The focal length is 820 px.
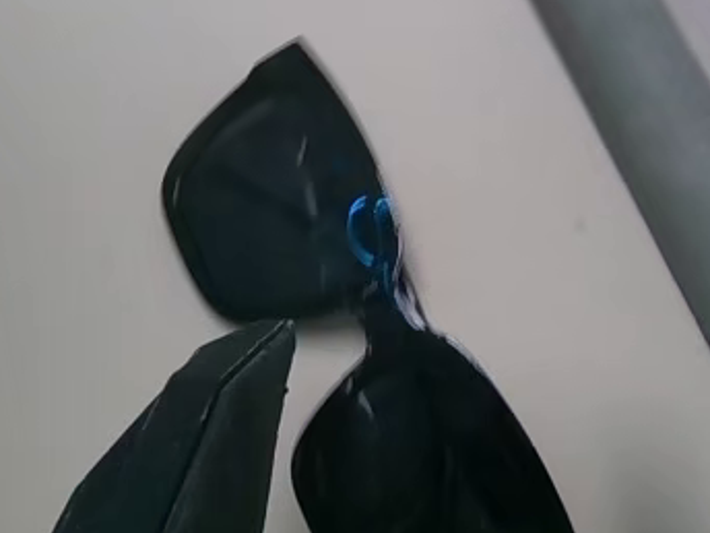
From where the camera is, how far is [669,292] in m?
0.22

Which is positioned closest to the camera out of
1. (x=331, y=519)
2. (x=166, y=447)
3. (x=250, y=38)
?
(x=166, y=447)

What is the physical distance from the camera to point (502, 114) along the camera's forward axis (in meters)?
0.23

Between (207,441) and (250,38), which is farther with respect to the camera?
(250,38)

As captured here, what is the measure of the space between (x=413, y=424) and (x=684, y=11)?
15.4 centimetres

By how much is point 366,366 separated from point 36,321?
0.08 meters

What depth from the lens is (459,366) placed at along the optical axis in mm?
193

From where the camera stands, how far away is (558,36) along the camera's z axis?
0.762ft

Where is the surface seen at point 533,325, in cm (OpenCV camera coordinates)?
(4.7, 1.5, 20.9)

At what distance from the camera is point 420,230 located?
21.3 cm

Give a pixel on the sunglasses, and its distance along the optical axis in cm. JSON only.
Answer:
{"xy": [370, 408], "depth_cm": 18.7}

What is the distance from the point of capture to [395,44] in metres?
0.23

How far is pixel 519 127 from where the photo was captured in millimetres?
225

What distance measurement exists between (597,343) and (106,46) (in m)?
0.15

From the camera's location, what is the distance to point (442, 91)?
225mm

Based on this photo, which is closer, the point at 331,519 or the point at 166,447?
the point at 166,447

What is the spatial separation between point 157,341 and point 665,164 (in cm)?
14.0

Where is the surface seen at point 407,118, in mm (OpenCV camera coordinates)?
(15, -40, 221)
